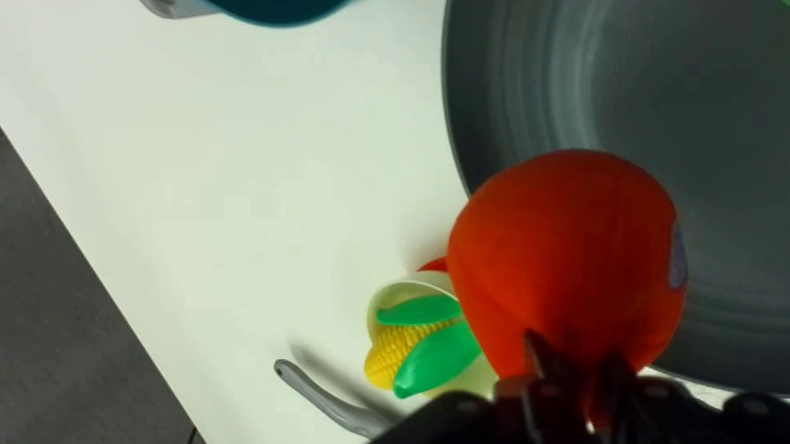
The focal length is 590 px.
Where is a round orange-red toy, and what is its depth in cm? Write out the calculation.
Position in the image: (563, 251)
Endpoints: (449, 269), (683, 254)
Apparent size = √((683 − 449)² + (269 − 254)²) = 234 px
Actual size ≈ 6.4 cm
Distance from the camera = focal length × actual size / apparent size = 590 × 6.4 / 234 = 16.1 cm
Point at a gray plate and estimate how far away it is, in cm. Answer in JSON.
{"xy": [753, 99], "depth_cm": 21.9}
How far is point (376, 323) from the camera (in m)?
0.321
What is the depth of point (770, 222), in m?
0.240
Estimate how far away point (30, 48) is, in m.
0.372
